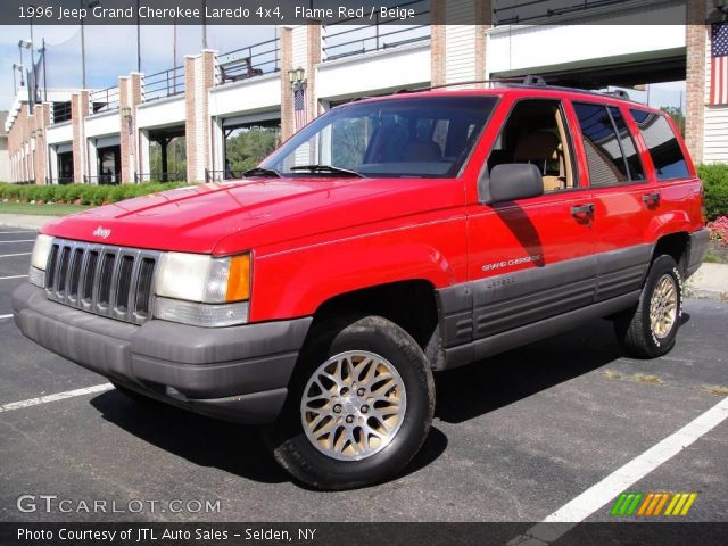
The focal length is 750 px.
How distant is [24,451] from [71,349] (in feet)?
2.82

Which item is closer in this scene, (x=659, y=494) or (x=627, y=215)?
(x=659, y=494)

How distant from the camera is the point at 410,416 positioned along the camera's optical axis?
3.76 meters

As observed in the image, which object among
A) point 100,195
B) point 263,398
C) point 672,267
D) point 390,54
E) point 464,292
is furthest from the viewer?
point 100,195

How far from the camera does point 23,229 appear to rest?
22125 mm

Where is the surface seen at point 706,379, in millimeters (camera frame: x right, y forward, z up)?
(2552, 5578, -791)

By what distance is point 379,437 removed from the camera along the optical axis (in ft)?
12.2

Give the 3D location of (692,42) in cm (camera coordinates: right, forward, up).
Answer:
(762, 1741, 535)

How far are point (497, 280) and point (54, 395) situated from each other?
3188 mm

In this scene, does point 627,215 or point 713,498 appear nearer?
point 713,498

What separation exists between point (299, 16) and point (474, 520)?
2784cm

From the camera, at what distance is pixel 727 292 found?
30.3ft

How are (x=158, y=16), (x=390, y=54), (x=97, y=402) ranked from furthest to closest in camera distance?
(x=158, y=16), (x=390, y=54), (x=97, y=402)

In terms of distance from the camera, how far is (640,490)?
3.63 m

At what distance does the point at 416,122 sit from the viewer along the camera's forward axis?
4.67 m

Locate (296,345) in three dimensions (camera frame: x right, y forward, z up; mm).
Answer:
(-299, 3309, -319)

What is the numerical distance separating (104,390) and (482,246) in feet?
9.66

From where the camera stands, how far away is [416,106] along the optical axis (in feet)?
15.7

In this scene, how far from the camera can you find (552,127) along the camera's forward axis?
514cm

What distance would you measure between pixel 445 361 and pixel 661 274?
274 centimetres

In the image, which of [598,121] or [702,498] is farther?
[598,121]

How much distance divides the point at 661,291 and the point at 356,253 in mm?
3488

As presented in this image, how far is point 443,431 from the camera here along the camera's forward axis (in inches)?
175
